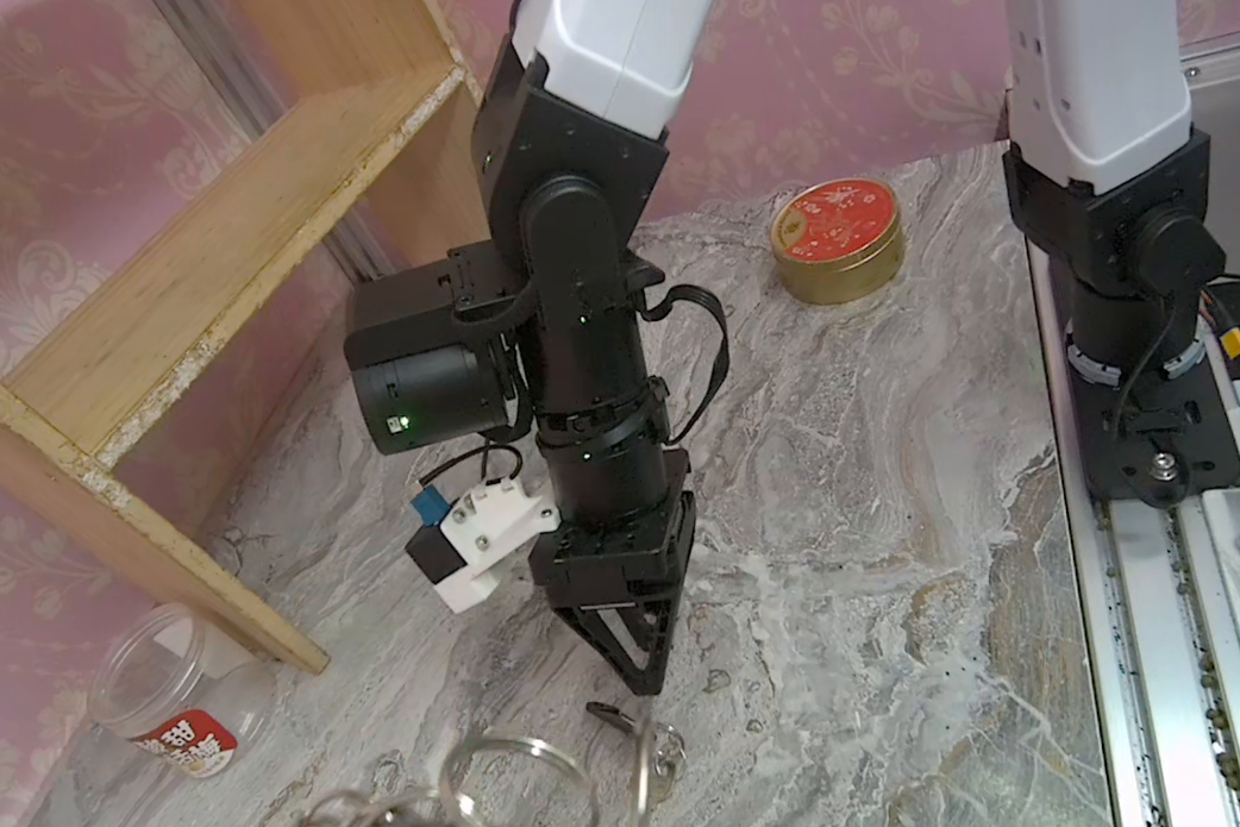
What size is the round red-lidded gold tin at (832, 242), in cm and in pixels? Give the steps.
Physical size ~ 9.5 cm
Edge pixels: (774, 254), (901, 228)
Apparent size = sqrt((901 - 774)**2 + (254 - 228)**2) = 130 px
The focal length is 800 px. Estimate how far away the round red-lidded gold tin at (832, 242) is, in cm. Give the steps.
Distance from the camera = focal length * physical size / apparent size = 800 * 9.5 / 130 = 58.5 cm
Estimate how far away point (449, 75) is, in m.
0.62
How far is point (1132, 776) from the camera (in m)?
0.35
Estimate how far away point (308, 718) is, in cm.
55.0
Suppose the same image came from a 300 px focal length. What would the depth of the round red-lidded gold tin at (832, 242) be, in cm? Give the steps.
Distance from the camera = focal length * physical size / apparent size = 300 * 9.5 / 130 = 21.9 cm
